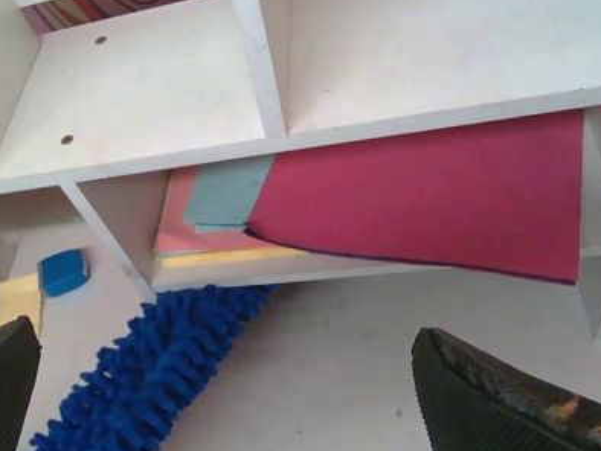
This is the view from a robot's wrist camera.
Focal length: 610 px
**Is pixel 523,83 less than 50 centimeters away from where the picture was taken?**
Yep

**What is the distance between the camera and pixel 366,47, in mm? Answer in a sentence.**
The depth of pixel 366,47 is 339 millimeters.

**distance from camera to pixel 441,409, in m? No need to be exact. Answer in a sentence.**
Seen from the camera, pixel 441,409 lies at a depth of 0.13 meters.

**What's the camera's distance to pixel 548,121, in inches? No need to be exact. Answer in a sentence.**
Along the camera's viewing axis, pixel 548,121 is 17 inches out.

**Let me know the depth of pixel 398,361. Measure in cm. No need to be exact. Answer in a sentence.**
The depth of pixel 398,361 is 49 centimeters.

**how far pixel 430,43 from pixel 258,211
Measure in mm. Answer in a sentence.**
The real-world distance between pixel 430,43 and pixel 258,211 is approximately 165 millimeters.

